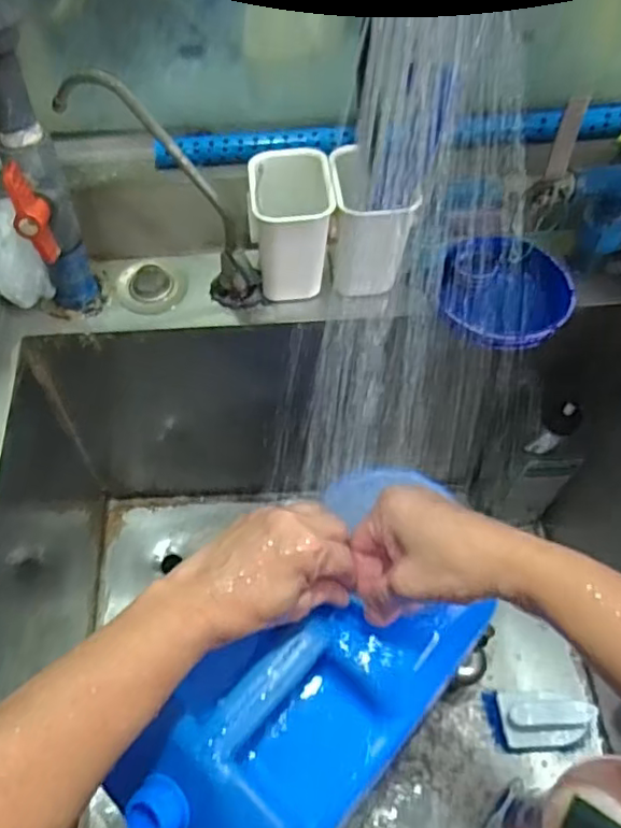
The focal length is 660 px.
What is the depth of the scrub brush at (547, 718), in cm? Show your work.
Opposite edges: (486, 718), (596, 721)
Real size across the line of sight: about 12.4 cm
Apparent size = sqrt((596 - 486)^2 + (721 - 718)^2) = 110 px
Distance from the camera = focal length * real size / apparent size = 660 * 12.4 / 110 = 74.4 cm
